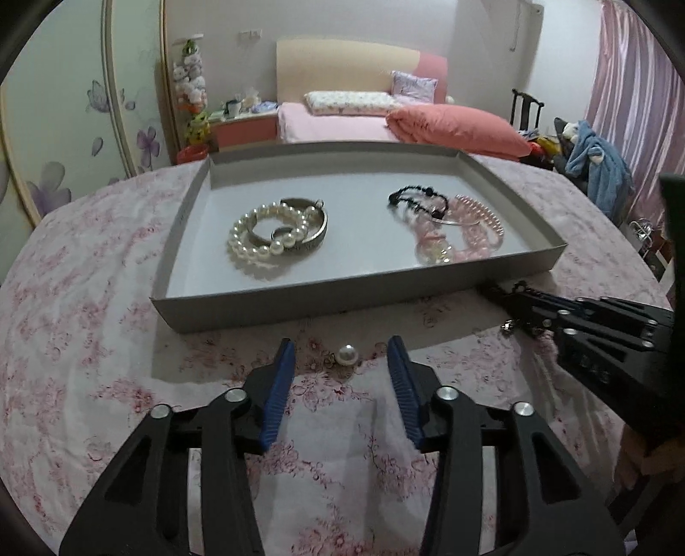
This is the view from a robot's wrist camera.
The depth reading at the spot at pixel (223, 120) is 57.4 inches.
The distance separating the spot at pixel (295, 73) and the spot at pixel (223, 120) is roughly 25.7 inches.
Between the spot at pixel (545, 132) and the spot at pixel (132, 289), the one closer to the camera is the spot at pixel (132, 289).
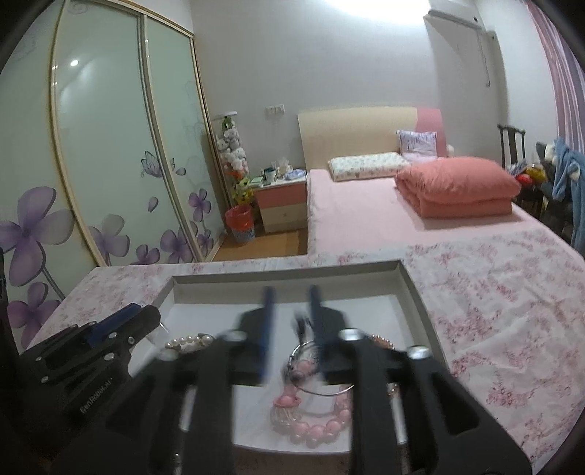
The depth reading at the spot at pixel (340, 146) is 75.2 inches.
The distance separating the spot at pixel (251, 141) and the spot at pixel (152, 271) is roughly 75.2 inches.
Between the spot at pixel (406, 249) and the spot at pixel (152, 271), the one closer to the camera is the spot at pixel (406, 249).
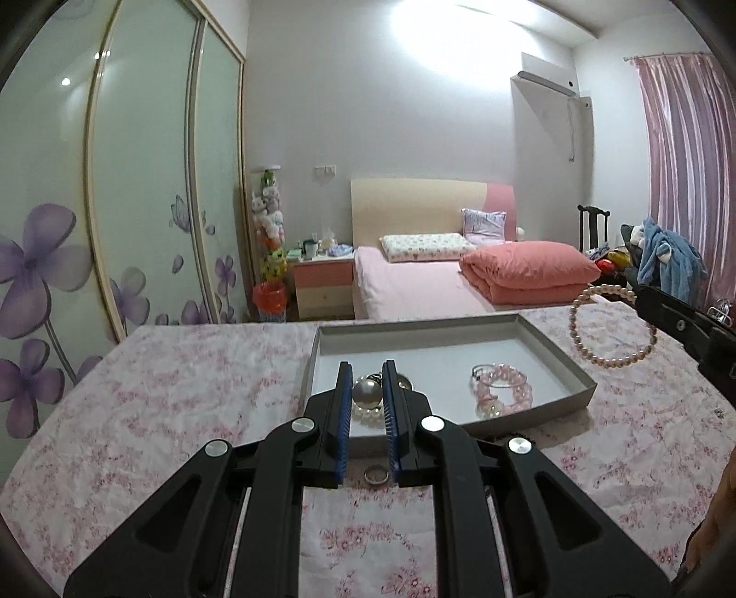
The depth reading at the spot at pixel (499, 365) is 13.0 inches.
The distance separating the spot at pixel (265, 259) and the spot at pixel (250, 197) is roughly 20.3 inches.
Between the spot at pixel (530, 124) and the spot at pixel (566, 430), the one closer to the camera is the spot at pixel (566, 430).
